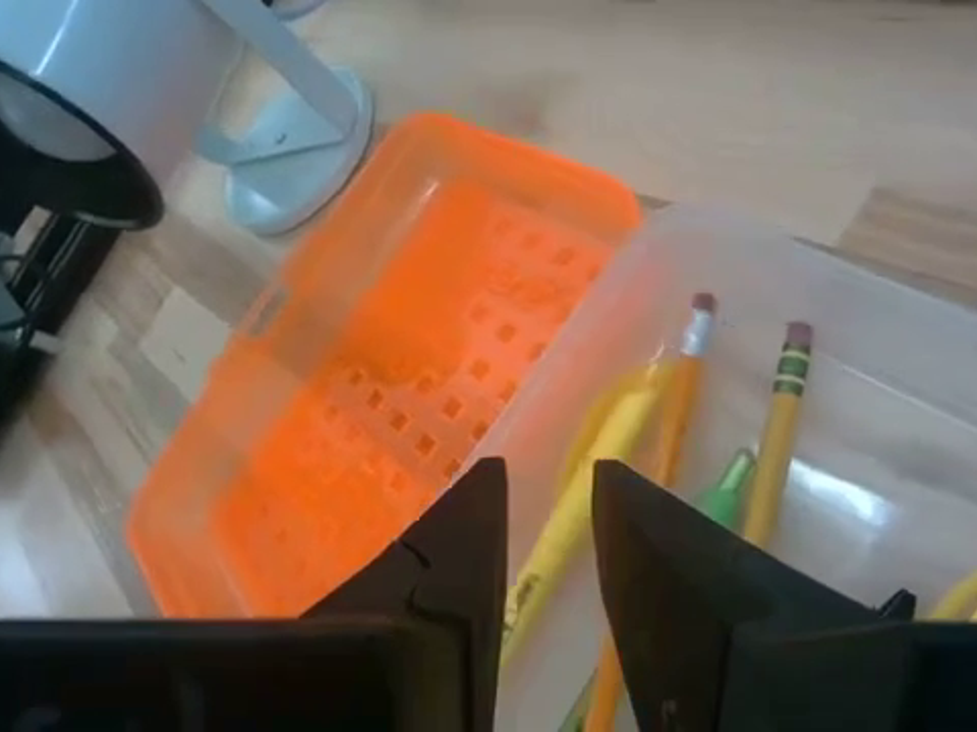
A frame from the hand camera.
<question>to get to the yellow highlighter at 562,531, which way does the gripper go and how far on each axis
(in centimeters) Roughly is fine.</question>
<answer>Right 1 centimetre; down 6 centimetres; forward 7 centimetres.</answer>
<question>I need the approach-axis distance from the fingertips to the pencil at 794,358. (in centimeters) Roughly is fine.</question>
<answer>About 8 centimetres.</answer>
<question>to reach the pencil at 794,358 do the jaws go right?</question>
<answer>Yes.</answer>
